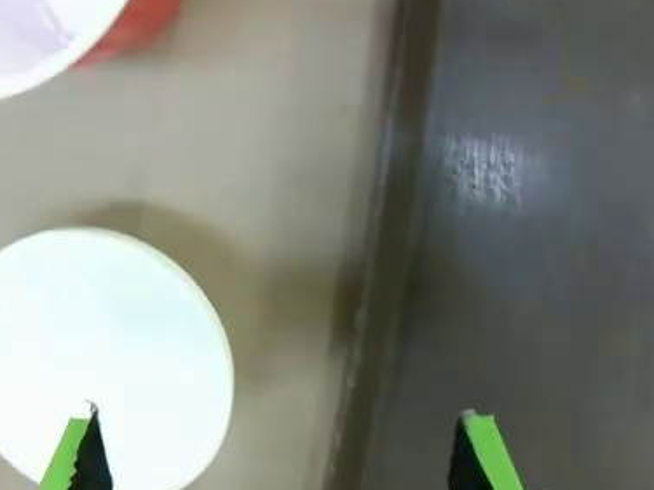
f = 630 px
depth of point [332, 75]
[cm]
About 23.8 cm from the camera.
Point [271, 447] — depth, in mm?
That's 276 mm.
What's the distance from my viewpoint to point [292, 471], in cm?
Approximately 27.9 cm.
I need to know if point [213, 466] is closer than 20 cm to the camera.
no
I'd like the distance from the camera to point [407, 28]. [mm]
About 231 mm.
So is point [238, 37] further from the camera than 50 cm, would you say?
no
